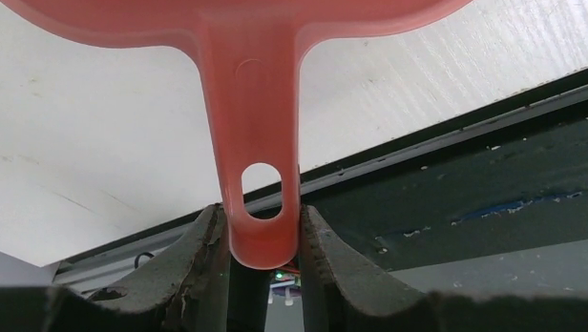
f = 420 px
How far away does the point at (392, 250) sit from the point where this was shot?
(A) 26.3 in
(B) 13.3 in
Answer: B
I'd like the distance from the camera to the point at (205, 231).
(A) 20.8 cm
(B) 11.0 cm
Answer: B
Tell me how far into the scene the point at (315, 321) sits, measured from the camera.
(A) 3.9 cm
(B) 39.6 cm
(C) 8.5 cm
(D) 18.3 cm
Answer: C
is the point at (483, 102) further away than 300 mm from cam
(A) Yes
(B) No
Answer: B
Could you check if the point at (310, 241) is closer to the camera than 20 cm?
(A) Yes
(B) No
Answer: A
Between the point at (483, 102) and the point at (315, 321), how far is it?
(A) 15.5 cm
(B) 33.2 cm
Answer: A
